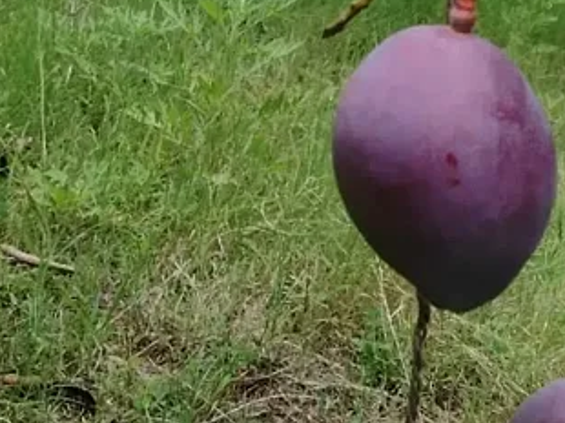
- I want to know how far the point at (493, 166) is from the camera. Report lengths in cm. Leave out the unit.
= 71.0
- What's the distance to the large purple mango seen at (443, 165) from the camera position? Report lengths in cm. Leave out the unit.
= 70.2
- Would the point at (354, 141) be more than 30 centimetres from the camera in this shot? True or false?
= True.
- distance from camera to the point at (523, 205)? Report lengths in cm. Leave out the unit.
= 72.9
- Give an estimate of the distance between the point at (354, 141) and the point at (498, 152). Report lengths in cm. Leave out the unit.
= 5.1
